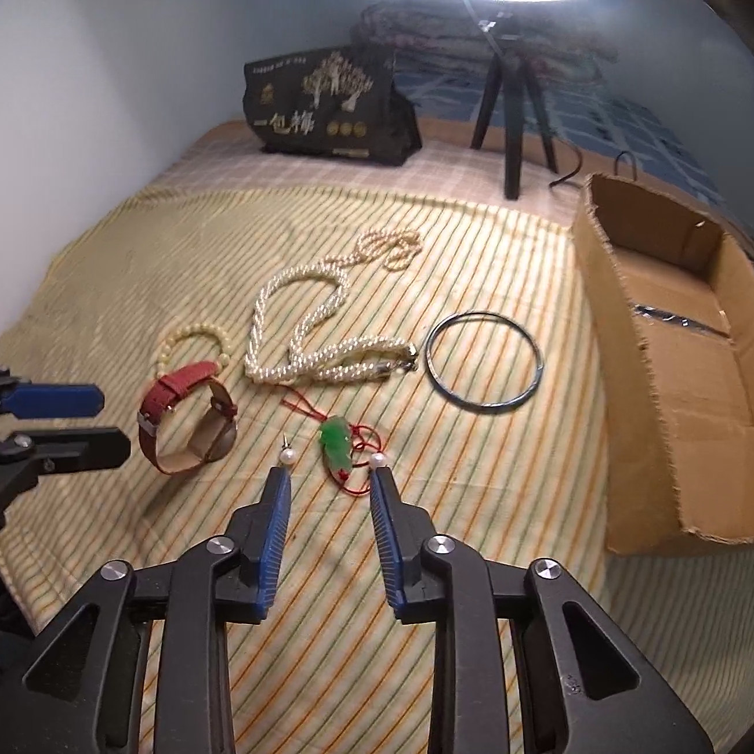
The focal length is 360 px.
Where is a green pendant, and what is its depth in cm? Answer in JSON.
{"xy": [336, 441], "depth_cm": 17.9}
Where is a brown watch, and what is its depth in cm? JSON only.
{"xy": [213, 435], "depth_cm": 19.6}
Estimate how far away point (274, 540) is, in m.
0.084
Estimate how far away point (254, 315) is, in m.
0.243
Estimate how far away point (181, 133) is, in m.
0.483
